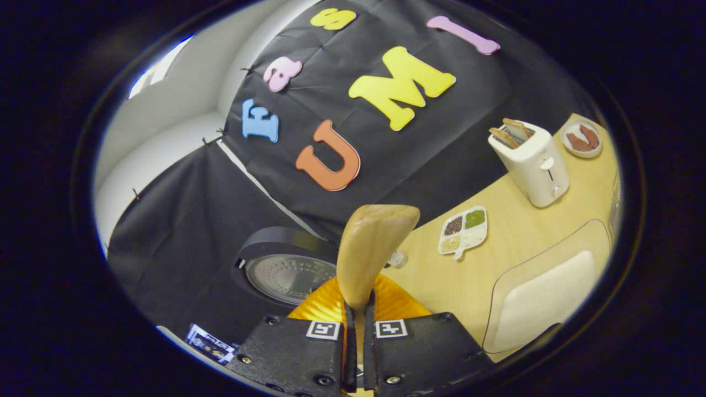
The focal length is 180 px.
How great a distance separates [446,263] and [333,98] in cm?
79.3

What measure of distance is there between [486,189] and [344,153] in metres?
0.59

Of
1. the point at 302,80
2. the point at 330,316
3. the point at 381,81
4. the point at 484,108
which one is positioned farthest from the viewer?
the point at 302,80

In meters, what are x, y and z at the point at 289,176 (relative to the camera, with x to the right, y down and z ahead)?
(-0.341, -0.153, 0.887)

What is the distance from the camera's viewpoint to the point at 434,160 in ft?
1.92

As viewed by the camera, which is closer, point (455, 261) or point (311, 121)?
point (455, 261)

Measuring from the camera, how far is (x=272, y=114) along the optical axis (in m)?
0.76

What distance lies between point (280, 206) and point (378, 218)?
0.97 m

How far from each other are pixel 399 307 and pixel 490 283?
1.099ft

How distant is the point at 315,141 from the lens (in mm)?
747

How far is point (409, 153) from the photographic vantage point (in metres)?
0.62

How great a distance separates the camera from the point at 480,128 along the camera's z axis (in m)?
0.45

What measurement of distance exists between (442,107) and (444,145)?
160 millimetres

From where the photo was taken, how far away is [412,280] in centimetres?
47.6

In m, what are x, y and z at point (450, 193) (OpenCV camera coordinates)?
(0.370, -0.037, 0.616)

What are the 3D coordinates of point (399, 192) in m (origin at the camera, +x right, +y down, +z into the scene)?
(0.180, -0.046, 0.700)

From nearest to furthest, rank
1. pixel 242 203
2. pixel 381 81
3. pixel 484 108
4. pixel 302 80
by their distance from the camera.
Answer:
pixel 484 108 → pixel 381 81 → pixel 302 80 → pixel 242 203

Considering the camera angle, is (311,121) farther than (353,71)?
Yes

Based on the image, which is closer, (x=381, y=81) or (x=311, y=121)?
(x=381, y=81)

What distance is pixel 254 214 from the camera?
82.3cm

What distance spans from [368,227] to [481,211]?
537 millimetres

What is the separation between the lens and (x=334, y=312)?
83mm

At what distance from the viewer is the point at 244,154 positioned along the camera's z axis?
0.95m
